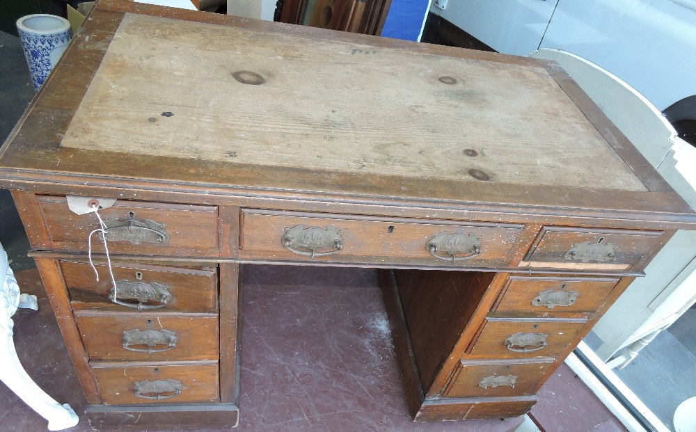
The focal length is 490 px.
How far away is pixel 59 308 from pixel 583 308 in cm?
119

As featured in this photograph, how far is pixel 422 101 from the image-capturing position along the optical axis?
1.18 meters

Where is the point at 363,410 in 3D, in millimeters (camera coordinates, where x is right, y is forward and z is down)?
(46, 1455, 575)

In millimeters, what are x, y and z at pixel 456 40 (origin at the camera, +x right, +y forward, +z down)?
(688, 3104, -1108)

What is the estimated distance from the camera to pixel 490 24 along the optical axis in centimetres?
285

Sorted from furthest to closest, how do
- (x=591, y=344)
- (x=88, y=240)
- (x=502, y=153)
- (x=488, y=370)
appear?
1. (x=591, y=344)
2. (x=488, y=370)
3. (x=502, y=153)
4. (x=88, y=240)

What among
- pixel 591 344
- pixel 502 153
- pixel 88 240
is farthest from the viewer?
pixel 591 344

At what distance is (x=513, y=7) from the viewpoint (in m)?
2.67

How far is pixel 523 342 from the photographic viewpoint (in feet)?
4.14

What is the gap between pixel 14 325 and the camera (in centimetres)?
144

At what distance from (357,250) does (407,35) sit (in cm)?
227

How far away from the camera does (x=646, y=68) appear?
200 cm

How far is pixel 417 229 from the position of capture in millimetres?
958

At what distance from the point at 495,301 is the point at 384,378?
1.77 ft

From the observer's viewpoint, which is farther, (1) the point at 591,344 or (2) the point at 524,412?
(1) the point at 591,344

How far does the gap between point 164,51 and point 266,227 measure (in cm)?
54

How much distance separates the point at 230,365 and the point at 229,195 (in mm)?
535

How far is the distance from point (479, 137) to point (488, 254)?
10.7 inches

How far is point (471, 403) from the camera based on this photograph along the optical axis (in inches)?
55.2

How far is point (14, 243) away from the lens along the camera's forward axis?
5.77 feet

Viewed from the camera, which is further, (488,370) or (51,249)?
(488,370)

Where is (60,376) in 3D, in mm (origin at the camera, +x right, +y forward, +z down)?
(-790, 1348, 441)

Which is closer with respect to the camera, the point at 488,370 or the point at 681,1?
the point at 488,370
